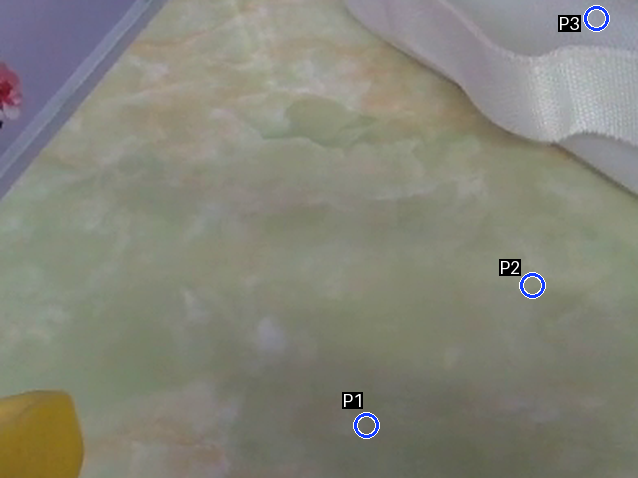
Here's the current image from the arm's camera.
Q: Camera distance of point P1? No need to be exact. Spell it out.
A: Seven inches.
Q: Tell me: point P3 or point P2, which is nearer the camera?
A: Point P3.
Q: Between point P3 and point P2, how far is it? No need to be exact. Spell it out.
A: Three inches.
